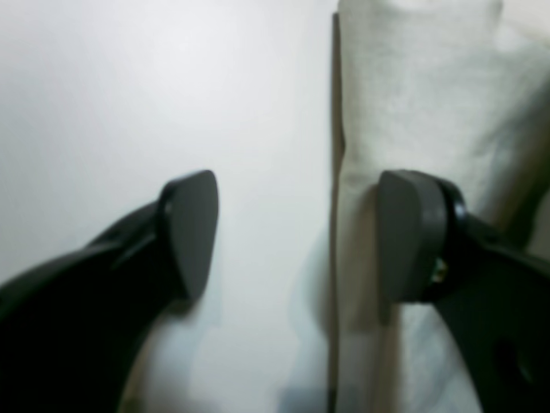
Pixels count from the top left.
Prompt: Work out how far the table at (72, 103) is from the camera's viewpoint.
(A) 7.1 inches
(B) 4.3 inches
Response: B

Prompt: What is the distance between the camera and the t-shirt at (444, 109)?
(A) 4.8 inches
(B) 3.0 inches
Response: A

Prompt: So how far is the table at (72, 103) from the spot at pixel (268, 110)?
(A) 2.7 inches
(B) 1.8 inches
Response: A

